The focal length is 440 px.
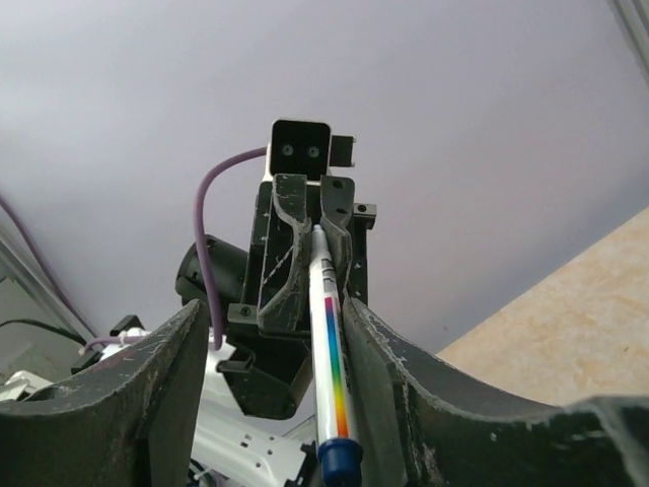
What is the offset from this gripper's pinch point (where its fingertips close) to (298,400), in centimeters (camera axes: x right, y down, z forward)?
(-0.6, 10.9, 21.6)

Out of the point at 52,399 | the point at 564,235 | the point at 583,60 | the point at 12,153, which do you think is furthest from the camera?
the point at 564,235

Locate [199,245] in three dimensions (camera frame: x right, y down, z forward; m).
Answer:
(-0.097, 0.001, 0.333)

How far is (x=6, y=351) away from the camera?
2104 millimetres

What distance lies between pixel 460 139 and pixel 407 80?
132 mm

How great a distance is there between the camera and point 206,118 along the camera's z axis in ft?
2.22

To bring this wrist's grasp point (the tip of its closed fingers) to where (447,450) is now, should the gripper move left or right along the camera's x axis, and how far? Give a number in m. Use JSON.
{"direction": "right", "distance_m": 0.031}

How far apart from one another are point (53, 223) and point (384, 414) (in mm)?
748

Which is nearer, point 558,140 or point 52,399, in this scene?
point 52,399

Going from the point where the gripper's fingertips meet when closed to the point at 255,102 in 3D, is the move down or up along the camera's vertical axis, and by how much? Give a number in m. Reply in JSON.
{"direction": "up", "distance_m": 0.242}

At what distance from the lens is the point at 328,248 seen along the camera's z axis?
0.19 meters

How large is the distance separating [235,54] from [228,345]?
0.48 m

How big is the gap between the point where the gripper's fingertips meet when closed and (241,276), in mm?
186

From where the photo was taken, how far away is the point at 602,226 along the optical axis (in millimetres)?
809

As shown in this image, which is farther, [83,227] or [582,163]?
[582,163]

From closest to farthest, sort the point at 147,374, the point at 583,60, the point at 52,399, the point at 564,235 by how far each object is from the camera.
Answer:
the point at 52,399
the point at 147,374
the point at 583,60
the point at 564,235

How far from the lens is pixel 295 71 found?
683mm

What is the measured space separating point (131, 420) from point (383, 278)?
0.72m

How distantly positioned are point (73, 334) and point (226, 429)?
1.258ft

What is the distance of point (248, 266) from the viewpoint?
259mm

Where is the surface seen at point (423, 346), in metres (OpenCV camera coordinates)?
(0.177, 0.187, 0.813)

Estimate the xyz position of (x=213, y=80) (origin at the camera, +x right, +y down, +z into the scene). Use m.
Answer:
(-0.173, -0.252, 0.668)

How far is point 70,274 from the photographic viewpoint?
69.6 centimetres

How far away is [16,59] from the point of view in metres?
0.62

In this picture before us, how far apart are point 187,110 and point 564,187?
645mm

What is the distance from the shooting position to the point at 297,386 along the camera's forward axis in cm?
35.4

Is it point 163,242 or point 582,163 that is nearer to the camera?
point 163,242
